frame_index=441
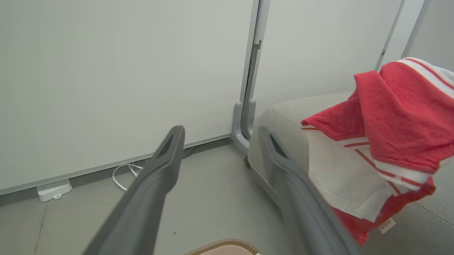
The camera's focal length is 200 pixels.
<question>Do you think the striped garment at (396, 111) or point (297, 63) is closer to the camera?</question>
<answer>striped garment at (396, 111)</answer>
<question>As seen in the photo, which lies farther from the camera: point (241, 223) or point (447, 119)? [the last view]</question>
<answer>point (241, 223)</answer>
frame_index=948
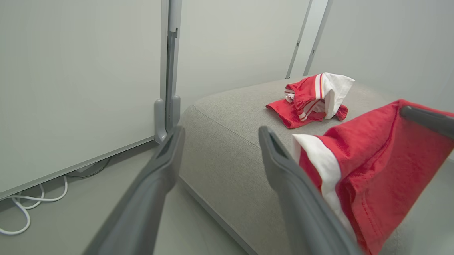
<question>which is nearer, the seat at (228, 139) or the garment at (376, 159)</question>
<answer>garment</answer>
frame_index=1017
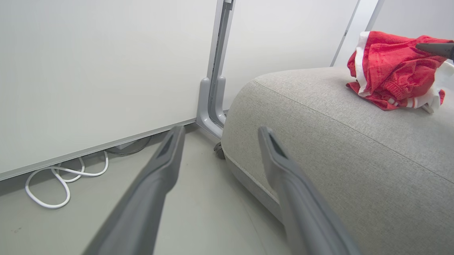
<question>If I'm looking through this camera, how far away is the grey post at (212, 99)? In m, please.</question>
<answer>0.768</answer>
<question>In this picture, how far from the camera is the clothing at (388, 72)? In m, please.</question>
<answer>0.330</answer>
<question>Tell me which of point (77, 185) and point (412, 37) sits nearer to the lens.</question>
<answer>point (77, 185)</answer>
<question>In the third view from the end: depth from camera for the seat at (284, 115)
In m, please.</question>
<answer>0.564</answer>
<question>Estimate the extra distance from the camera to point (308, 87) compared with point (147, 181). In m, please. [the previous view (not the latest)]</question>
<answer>0.371</answer>
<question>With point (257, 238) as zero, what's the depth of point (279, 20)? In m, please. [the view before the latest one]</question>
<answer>0.658</answer>
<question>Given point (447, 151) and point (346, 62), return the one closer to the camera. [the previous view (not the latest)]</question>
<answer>point (447, 151)</answer>
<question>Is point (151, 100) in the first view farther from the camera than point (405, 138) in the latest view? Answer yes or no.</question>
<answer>yes</answer>
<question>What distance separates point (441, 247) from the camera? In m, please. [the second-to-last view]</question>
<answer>0.545</answer>
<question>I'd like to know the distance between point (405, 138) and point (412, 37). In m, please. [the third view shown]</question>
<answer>1.137</answer>
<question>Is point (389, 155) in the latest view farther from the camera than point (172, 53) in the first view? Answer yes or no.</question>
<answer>no</answer>
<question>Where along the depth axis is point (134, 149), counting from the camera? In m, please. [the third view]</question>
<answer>0.657</answer>
